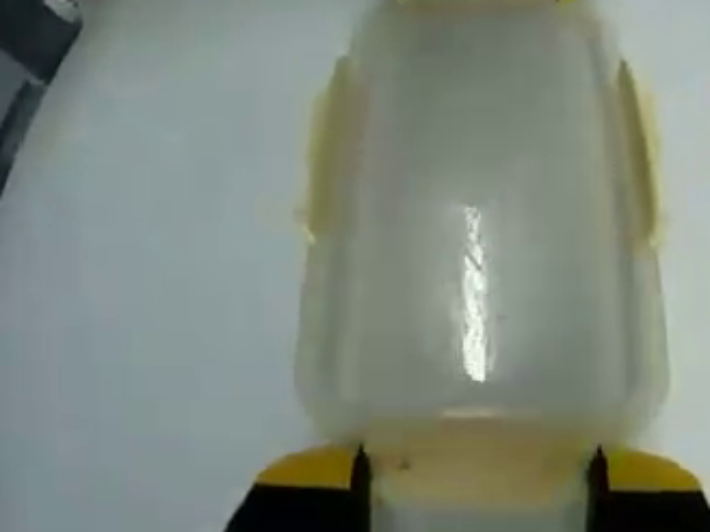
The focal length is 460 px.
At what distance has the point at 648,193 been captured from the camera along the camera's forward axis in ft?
0.42

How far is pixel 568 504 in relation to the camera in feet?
0.34

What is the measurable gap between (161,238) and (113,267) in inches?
1.08

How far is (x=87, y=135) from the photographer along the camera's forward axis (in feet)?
0.68

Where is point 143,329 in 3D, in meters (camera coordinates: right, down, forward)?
(-0.082, 0.025, 0.161)

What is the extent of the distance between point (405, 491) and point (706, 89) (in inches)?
7.53

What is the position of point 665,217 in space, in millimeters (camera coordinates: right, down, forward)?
(103, -15, 126)

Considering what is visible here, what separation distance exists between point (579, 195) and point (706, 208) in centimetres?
5.0

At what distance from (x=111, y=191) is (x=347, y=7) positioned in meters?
0.14

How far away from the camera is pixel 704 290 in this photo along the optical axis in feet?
0.38

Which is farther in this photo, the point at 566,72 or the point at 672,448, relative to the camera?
the point at 566,72

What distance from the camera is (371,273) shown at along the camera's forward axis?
14.5cm

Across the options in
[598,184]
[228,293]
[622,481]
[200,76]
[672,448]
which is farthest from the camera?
[200,76]

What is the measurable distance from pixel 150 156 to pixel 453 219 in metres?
0.14

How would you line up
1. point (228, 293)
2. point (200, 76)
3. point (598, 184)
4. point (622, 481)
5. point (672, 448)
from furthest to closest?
point (200, 76)
point (228, 293)
point (598, 184)
point (672, 448)
point (622, 481)

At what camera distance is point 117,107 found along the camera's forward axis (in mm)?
208

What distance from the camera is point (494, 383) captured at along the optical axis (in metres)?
0.12

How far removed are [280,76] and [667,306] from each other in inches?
6.92

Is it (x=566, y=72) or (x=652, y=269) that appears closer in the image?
(x=652, y=269)

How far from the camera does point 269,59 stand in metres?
0.19

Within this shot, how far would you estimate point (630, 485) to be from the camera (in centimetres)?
7.4

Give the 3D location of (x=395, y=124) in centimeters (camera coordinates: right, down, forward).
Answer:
(1.3, -5.2, 16.0)

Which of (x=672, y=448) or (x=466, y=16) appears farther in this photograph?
(x=466, y=16)
